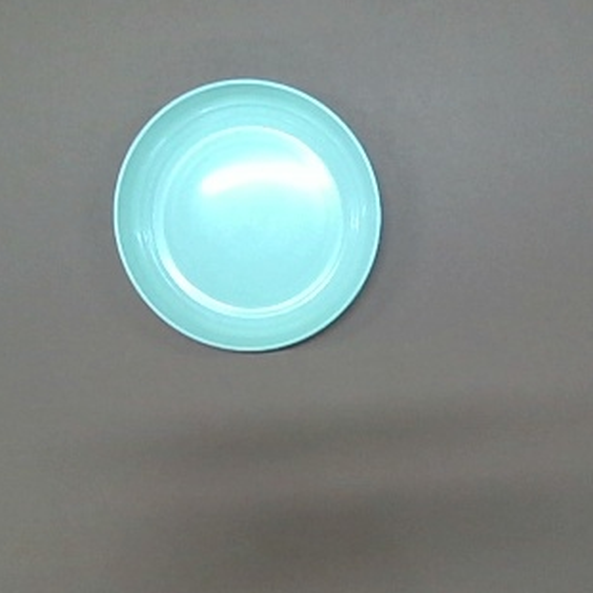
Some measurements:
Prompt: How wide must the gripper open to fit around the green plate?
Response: roughly 195 mm

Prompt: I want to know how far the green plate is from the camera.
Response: roughly 558 mm

